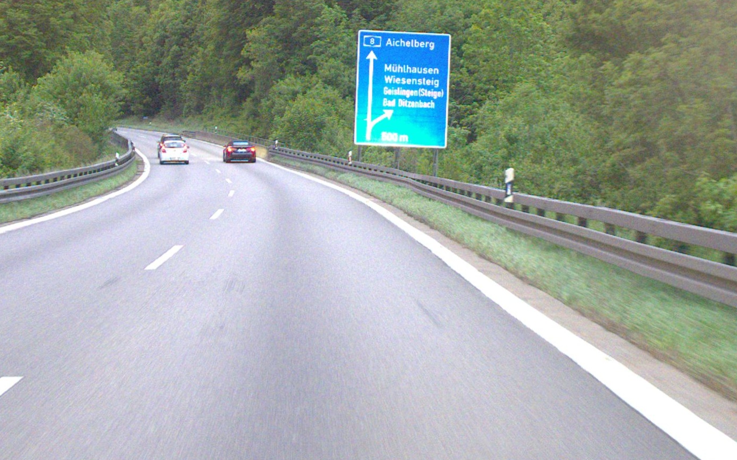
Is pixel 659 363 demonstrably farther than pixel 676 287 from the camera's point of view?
No

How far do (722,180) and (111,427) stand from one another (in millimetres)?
27820

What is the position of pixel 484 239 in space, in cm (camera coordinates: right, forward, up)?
(189, 2988, -15)

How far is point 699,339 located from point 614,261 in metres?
6.84

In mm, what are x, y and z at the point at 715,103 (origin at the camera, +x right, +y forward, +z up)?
(8522, 45035, 3086)

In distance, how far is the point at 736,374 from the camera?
472 inches

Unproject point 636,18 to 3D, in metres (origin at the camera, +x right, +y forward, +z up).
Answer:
(6.10, 41.64, 4.77)

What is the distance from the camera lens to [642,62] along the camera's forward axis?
1846 inches

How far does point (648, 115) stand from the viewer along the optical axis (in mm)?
46022

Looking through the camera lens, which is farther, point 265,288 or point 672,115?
point 672,115

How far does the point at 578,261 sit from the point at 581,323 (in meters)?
5.50

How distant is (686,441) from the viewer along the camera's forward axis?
1003cm

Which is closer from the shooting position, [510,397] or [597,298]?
[510,397]

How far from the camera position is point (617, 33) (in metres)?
48.5

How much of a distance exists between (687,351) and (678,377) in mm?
675

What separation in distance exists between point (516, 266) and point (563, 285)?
4347 millimetres

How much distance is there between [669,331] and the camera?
46.3ft

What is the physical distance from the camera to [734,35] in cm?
3972

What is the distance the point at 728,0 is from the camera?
44.6m

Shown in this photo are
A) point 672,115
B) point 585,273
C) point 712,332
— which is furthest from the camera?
point 672,115

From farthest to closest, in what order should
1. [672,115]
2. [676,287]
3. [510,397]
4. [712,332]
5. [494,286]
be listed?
1. [672,115]
2. [494,286]
3. [676,287]
4. [712,332]
5. [510,397]

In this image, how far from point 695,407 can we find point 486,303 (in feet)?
24.7

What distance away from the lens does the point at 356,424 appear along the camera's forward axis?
10538 mm
